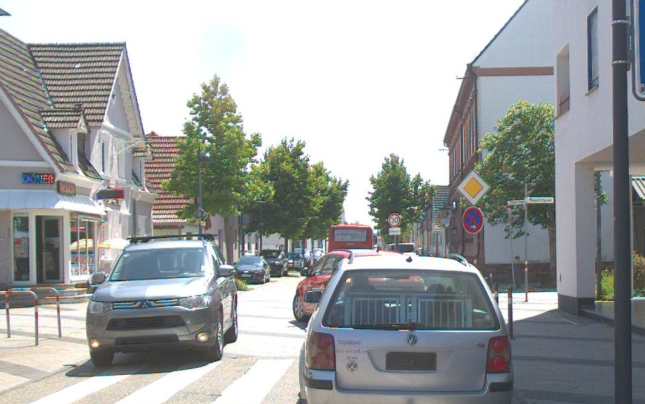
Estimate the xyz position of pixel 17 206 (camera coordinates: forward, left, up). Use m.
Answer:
(31.53, 9.50, -0.16)

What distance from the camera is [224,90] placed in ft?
151

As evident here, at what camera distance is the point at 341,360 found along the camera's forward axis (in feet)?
23.1

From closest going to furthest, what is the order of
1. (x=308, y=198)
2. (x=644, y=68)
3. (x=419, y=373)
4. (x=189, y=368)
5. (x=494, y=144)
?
(x=419, y=373) < (x=644, y=68) < (x=189, y=368) < (x=494, y=144) < (x=308, y=198)

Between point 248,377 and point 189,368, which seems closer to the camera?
point 248,377

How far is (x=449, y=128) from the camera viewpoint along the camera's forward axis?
67.7 metres

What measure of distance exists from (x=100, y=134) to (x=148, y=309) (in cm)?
2509

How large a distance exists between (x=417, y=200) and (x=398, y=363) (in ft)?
128

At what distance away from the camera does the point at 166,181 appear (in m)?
45.7

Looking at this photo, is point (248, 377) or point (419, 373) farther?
point (248, 377)

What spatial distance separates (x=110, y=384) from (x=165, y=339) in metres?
1.67

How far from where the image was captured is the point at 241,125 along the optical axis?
45.5m

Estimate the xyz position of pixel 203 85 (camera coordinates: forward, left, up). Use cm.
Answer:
(4563, 539, 506)

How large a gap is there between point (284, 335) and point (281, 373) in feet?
18.0

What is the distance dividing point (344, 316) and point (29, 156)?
26644 millimetres

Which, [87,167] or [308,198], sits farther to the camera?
[308,198]

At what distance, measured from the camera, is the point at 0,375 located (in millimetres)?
13167

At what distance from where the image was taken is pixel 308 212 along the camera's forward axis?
68.4 metres

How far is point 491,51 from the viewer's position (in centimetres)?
4472

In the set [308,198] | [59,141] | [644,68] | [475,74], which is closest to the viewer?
[644,68]

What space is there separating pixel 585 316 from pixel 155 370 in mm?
10591

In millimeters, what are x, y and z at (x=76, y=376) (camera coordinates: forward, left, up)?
(13020, 3212, -2175)

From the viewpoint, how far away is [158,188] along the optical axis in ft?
175
